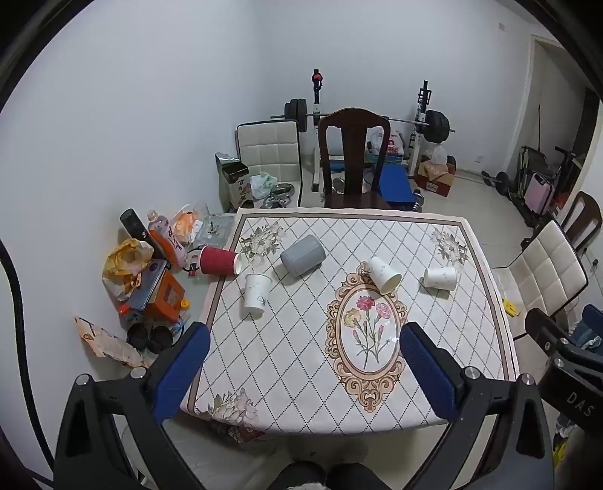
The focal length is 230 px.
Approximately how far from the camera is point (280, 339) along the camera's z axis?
21.38 inches

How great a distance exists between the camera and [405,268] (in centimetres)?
64.9

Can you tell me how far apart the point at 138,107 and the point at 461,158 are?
3.051m

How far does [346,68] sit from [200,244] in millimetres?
2019

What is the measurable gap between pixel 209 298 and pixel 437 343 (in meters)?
0.637

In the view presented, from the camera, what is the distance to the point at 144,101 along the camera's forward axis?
508 millimetres

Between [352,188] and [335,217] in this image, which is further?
[352,188]

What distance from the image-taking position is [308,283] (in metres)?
0.640

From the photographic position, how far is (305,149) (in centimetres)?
236.5

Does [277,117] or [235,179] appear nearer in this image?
[235,179]

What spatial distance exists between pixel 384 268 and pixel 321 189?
1681 millimetres

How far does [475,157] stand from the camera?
208.7 cm

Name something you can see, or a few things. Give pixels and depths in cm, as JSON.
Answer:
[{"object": "white cup", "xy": [256, 294], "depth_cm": 56.3}, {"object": "red cup", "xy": [219, 261], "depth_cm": 62.6}, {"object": "grey cup", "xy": [303, 255], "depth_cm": 61.3}]

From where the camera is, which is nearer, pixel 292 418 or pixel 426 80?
pixel 292 418

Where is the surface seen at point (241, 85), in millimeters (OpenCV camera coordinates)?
(-424, -1166, 1229)

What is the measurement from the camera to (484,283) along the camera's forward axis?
0.584 m

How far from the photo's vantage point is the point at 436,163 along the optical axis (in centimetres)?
186.7

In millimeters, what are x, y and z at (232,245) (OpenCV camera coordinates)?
(-235, -35, 752)
